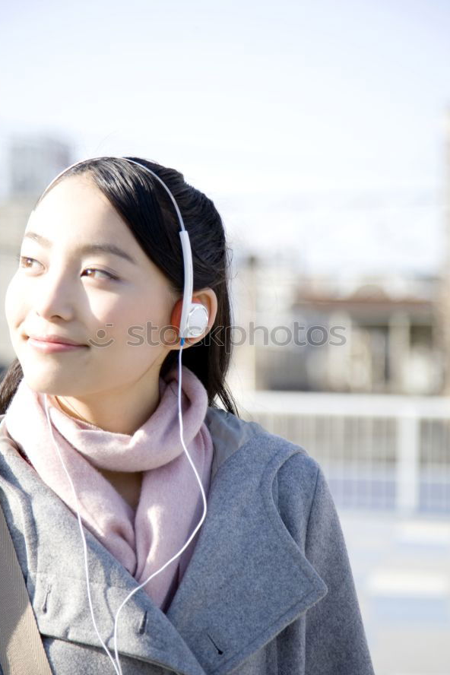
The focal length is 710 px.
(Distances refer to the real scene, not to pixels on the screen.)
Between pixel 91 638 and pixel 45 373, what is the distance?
46 cm

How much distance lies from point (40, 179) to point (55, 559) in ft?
53.0

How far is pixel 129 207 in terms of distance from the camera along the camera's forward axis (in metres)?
1.31

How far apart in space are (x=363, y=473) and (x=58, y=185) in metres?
6.11

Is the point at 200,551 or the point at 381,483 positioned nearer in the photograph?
the point at 200,551

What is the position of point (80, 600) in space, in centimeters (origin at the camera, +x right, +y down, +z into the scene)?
(-25, 46, 124)

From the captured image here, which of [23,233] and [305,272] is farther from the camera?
[305,272]

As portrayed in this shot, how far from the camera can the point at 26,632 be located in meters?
1.21

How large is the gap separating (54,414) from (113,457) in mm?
145

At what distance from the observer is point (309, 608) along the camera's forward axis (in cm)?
148

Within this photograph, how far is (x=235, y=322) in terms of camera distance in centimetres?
181

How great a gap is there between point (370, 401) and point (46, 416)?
6.13 metres

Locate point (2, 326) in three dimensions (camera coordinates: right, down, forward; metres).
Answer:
(-7.35, -0.36, 23.34)

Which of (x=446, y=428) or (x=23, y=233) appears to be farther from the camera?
(x=446, y=428)

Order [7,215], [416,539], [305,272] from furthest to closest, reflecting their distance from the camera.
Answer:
[305,272]
[7,215]
[416,539]

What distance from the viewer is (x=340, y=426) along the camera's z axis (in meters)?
6.92

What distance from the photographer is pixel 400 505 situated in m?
6.90

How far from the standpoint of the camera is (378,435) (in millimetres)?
6891

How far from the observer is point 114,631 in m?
1.22

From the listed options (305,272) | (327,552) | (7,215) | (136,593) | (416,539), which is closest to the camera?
(136,593)

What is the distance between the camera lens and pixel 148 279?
1.33 m

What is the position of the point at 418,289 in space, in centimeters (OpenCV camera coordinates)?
(640, -160, 2351)

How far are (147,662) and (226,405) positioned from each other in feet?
2.09
